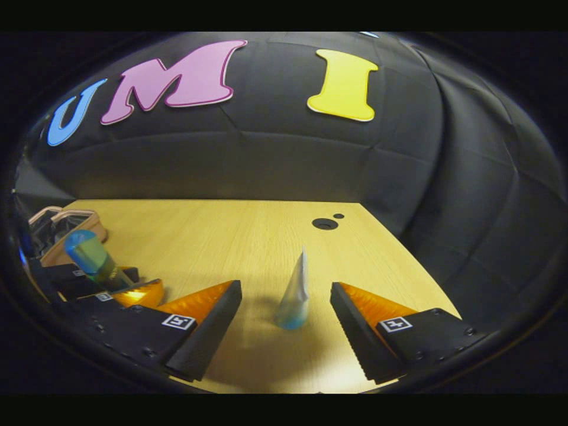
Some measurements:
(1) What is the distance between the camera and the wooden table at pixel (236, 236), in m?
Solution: The wooden table at pixel (236, 236) lies at roughly 0.32 m from the camera.
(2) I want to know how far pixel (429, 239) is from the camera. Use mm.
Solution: The estimated depth of pixel (429, 239) from the camera is 469 mm.
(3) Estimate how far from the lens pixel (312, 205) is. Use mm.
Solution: The distance between the lens and pixel (312, 205) is 488 mm.
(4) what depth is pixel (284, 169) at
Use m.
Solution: Measured from the camera, pixel (284, 169) is 0.43 m away.
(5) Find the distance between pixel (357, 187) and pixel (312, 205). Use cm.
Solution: Measured in 3D, the distance from pixel (357, 187) to pixel (312, 205) is 15 cm.
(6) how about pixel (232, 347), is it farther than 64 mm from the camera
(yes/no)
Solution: Yes
